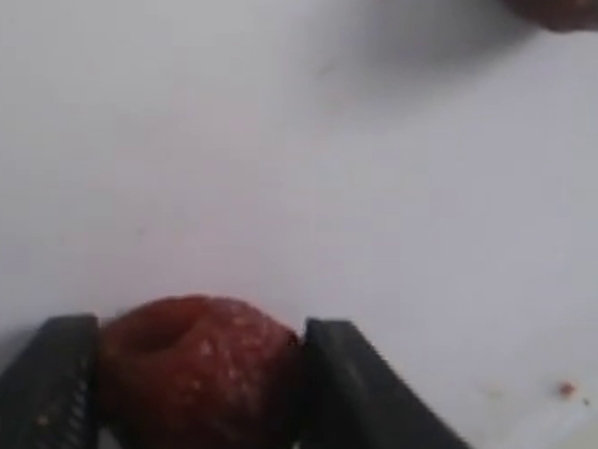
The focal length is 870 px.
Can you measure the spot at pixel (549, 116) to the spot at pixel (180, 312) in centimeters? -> 6.4 cm
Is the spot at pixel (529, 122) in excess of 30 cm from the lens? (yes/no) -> no
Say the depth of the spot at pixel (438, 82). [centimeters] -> 12.9 cm
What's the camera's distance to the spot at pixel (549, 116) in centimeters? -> 13.7 cm
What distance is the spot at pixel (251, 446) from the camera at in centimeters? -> 10.8 cm
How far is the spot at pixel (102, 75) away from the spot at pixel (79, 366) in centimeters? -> 3.8 cm
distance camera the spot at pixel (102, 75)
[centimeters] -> 11.3 cm
